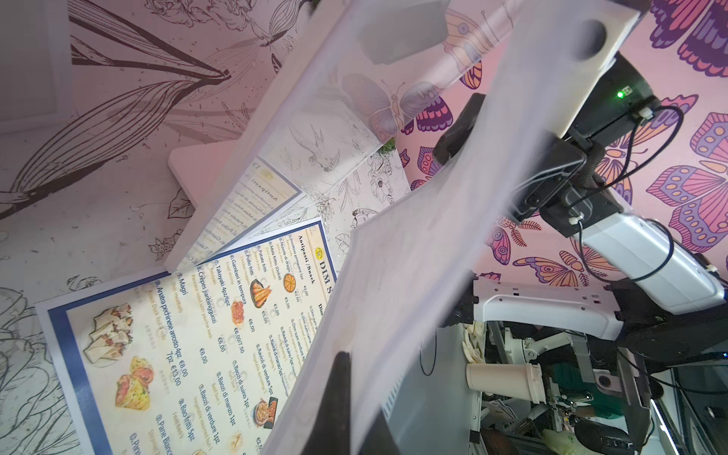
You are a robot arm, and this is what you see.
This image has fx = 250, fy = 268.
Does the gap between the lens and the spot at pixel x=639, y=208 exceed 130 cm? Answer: no
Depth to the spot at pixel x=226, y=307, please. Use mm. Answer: 266 mm.
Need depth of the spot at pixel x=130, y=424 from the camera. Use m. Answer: I'd say 0.194 m.
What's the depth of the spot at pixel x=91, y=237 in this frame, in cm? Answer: The depth is 19.7 cm.
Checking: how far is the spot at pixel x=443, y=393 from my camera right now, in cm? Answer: Roughly 63.0 cm from the viewpoint.
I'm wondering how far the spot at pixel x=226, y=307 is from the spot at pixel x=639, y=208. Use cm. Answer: Straight line: 81.5 cm.
